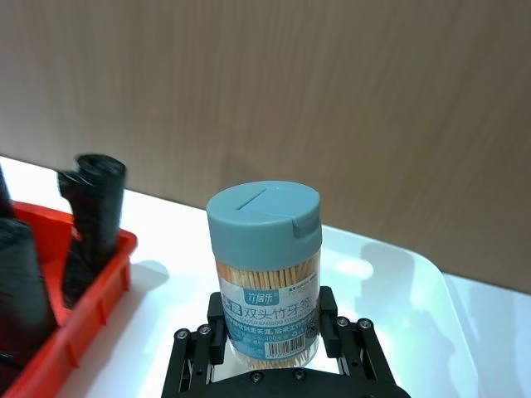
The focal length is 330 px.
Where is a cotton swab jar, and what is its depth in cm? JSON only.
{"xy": [264, 223], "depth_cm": 10.9}
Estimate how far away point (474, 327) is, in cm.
43.8
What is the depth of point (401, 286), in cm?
36.7
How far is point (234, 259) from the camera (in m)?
0.118
